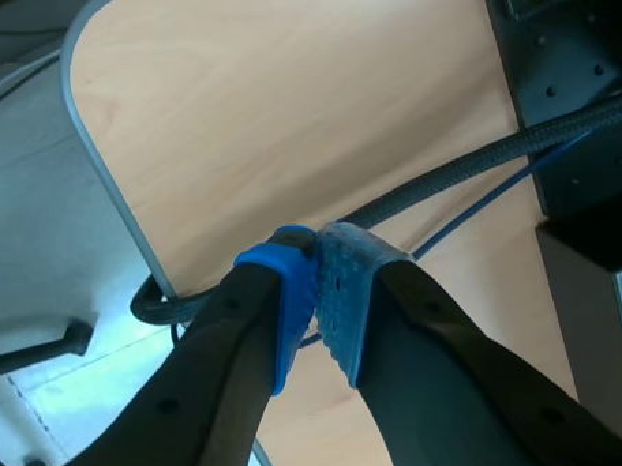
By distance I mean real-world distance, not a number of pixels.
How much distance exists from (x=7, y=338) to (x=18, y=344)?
0.027 metres

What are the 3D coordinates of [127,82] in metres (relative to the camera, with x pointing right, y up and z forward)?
(-0.105, 0.086, 0.298)

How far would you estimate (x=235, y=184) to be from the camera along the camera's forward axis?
0.328 metres

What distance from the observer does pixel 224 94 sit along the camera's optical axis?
0.309 m

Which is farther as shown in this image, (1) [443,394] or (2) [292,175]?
(2) [292,175]

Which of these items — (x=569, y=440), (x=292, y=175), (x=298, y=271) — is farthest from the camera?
(x=292, y=175)

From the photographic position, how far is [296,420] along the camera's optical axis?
395mm

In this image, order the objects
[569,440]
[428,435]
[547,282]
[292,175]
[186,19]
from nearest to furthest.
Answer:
[569,440] < [428,435] < [186,19] < [292,175] < [547,282]

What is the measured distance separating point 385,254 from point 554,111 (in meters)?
0.276

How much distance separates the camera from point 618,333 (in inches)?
12.59

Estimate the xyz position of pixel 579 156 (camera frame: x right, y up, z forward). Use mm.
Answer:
(168, 49, 351)

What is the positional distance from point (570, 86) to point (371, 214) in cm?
14.6

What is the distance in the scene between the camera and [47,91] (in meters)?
1.006

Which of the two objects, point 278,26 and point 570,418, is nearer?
point 570,418

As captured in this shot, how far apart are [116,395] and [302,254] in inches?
50.73

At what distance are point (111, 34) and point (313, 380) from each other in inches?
10.33

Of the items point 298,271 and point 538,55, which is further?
point 538,55

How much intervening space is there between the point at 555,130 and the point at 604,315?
0.114 meters

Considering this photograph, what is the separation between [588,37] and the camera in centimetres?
32.7

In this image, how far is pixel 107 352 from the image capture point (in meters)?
1.210

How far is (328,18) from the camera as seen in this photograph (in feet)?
0.998

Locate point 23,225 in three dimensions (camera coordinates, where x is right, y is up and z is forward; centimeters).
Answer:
(-60.6, 1.6, 108.3)

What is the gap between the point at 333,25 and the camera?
0.306m
